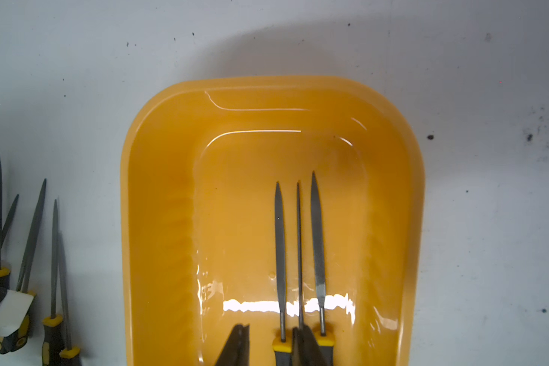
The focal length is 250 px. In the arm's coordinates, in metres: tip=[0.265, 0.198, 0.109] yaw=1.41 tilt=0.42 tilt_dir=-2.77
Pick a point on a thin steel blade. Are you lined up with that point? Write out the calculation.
Thin steel blade: pixel (317, 225)
Going straight down, the gripper lands at: (296, 250)
Offset right in the picture: about 0.015 m
Offset up in the picture: about 0.019 m
Picture right, in the arm's axes = (cos(yaw), sin(yaw)) = (cos(1.41), sin(1.41)) = (0.160, 0.987)
Picture up, in the arm's axes = (-sin(yaw), cos(yaw)) = (-0.987, 0.160)
Move = offset right * picture right + offset up * picture up = 0.015 * (0.160, 0.987) + 0.019 * (-0.987, 0.160) = (-0.016, 0.018) m
Target = tip + move = (0.265, 0.198) + (-0.016, 0.018) = (0.249, 0.216) m
Length of the move = sqrt((-0.016)^2 + 0.018^2) = 0.024 m
Lined up (within 0.02 m)? 0.024 >= 0.02, so no
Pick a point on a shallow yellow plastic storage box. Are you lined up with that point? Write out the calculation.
Shallow yellow plastic storage box: pixel (220, 138)
Going straight down, the gripper lands at: (296, 250)
Offset right in the picture: about -0.063 m
Offset up in the picture: about 0.082 m
Picture right, in the arm's axes = (cos(yaw), sin(yaw)) = (cos(1.41), sin(1.41)) = (0.160, 0.987)
Picture up, in the arm's axes = (-sin(yaw), cos(yaw)) = (-0.987, 0.160)
Move = offset right * picture right + offset up * picture up = -0.063 * (0.160, 0.987) + 0.082 * (-0.987, 0.160) = (-0.091, -0.049) m
Target = tip + move = (0.265, 0.198) + (-0.091, -0.049) = (0.174, 0.149) m
Length of the move = sqrt((-0.091)^2 + (-0.049)^2) = 0.103 m
Lined up (within 0.02 m)? 0.103 >= 0.02, so no
